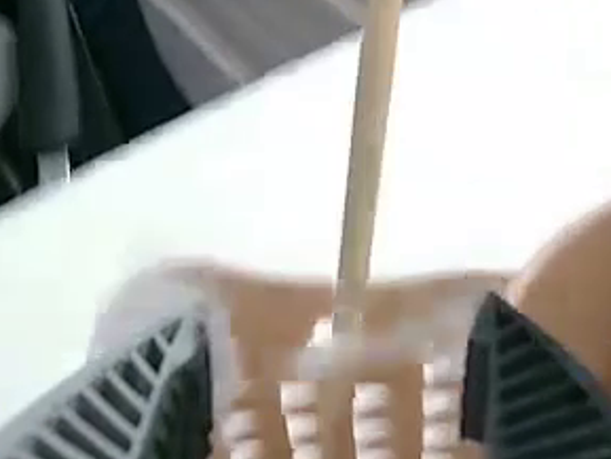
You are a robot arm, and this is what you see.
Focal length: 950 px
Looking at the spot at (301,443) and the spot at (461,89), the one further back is the spot at (461,89).
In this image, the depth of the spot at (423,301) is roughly 0.194 m.
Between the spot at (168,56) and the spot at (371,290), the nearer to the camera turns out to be the spot at (371,290).
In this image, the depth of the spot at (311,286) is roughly 0.195 m.
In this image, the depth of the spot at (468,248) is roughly 0.378 m.
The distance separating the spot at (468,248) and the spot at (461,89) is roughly 0.091 m.
